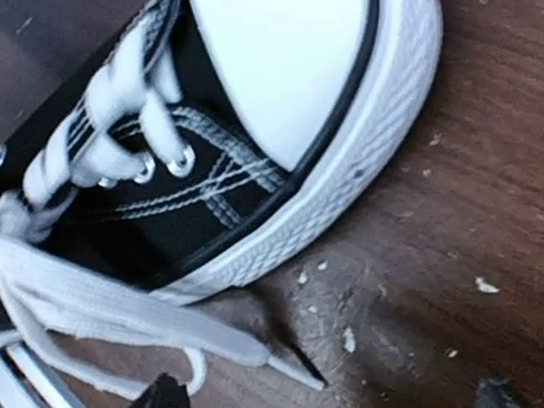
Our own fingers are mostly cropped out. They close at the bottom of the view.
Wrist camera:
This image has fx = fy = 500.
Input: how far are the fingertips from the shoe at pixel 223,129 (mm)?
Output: 68
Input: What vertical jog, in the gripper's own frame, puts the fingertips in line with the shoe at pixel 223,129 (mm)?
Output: 40 up
